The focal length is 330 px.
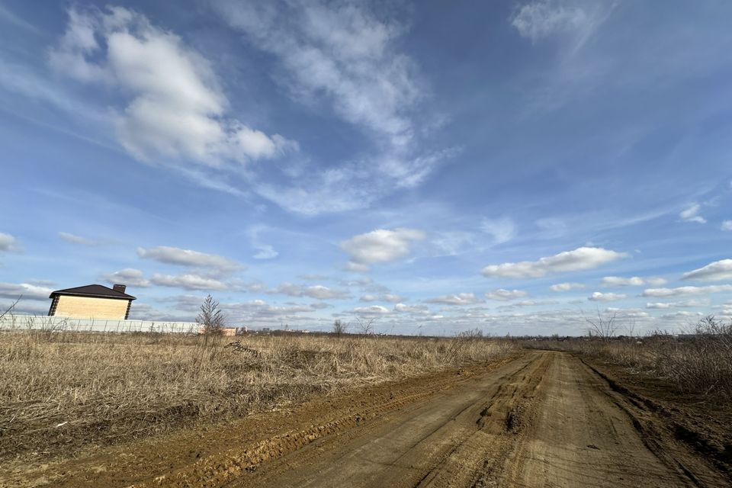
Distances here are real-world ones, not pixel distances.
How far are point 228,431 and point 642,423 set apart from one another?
7.85 metres

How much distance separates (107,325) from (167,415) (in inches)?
1527

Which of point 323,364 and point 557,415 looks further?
point 323,364

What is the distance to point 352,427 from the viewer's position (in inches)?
230

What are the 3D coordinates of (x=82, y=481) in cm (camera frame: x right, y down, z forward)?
(-307, 257, 358)

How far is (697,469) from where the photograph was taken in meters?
4.27

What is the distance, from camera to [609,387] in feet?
39.0

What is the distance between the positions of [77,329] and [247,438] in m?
30.9

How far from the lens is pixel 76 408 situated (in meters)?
6.00

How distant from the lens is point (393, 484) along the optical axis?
3662 millimetres

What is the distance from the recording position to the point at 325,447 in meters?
4.80

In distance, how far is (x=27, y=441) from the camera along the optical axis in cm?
467

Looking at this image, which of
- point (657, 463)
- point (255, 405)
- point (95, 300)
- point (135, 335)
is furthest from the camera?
point (95, 300)

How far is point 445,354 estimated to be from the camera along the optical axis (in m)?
20.9

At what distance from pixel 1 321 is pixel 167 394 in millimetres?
8661

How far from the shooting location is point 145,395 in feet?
22.5

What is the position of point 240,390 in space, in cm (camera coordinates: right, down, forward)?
(-313, 366, 825)

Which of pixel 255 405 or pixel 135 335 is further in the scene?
pixel 135 335

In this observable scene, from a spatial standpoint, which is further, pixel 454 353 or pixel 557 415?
pixel 454 353

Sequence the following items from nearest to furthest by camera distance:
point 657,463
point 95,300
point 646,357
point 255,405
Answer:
point 657,463, point 255,405, point 646,357, point 95,300

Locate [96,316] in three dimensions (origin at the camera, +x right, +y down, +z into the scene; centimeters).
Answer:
(-3523, 952, 4325)

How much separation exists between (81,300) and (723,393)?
58.4 meters

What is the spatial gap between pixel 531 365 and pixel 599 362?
9457 millimetres
